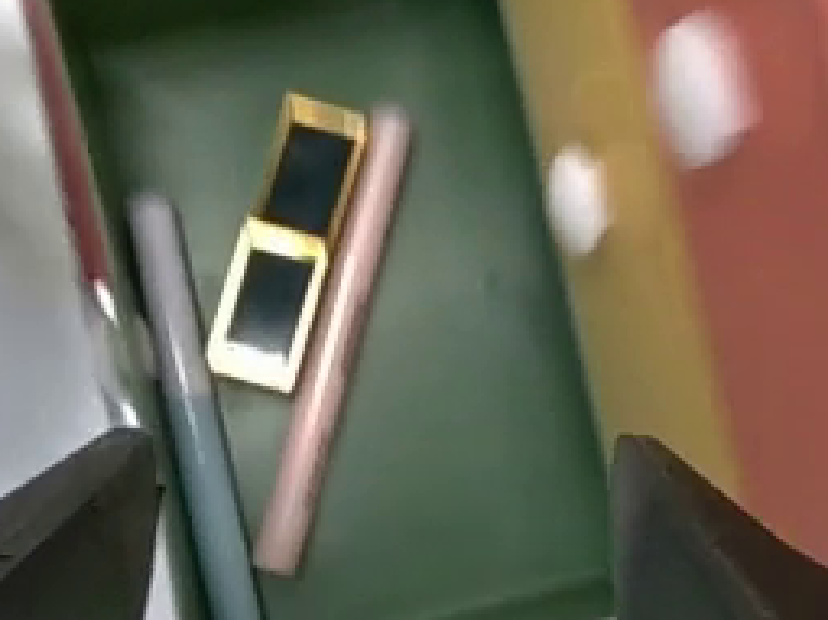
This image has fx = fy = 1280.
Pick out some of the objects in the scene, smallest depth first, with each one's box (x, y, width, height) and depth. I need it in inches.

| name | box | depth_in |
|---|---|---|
| pink stick | [253, 107, 159, 468] | 13.5 |
| gold rectangular case | [208, 94, 159, 299] | 13.7 |

